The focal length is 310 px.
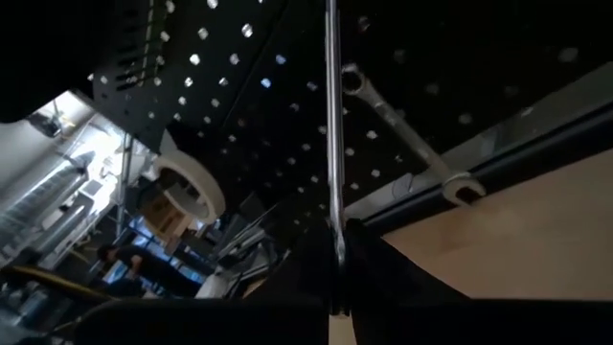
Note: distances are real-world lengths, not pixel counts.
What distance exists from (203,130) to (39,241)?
15.965ft

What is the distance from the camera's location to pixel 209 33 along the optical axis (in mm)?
254

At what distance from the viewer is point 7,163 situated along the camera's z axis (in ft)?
10.319

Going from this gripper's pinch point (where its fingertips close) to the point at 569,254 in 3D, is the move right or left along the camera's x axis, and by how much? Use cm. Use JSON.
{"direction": "right", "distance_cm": 12.6}

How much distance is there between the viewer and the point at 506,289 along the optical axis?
17.9 centimetres

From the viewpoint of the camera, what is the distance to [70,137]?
12.183ft

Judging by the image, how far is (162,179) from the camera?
1.242ft

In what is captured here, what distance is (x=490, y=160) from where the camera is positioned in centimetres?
22.1

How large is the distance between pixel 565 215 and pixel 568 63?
8.4 centimetres

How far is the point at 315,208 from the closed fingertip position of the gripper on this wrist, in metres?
0.267

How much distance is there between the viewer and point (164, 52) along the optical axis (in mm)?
291

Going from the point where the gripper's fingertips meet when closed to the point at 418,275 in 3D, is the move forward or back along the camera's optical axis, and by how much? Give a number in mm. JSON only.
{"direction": "back", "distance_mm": 44}

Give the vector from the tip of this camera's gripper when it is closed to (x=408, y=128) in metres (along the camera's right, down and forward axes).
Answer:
(0.063, -0.052, 0.121)

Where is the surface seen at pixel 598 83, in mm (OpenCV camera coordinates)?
(158, -49, 169)

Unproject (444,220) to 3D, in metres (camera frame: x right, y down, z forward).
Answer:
(0.113, 0.039, 0.259)

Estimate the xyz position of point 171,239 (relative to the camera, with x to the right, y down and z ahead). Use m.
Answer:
(-0.899, 0.430, 2.049)

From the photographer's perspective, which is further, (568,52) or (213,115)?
(213,115)

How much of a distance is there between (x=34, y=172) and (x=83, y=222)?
1.018 metres

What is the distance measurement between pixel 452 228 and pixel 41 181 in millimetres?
4531

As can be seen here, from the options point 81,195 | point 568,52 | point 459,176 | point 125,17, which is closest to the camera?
point 568,52

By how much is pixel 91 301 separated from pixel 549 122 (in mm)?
1361

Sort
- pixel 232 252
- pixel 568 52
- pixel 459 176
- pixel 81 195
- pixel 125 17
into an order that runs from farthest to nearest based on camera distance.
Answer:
1. pixel 81 195
2. pixel 232 252
3. pixel 125 17
4. pixel 459 176
5. pixel 568 52

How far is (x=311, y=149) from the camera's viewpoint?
30.4 centimetres

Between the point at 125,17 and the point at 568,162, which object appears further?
the point at 125,17

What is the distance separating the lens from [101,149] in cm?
416.2

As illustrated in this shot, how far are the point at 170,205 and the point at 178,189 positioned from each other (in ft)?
6.123

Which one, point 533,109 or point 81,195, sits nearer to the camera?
point 533,109
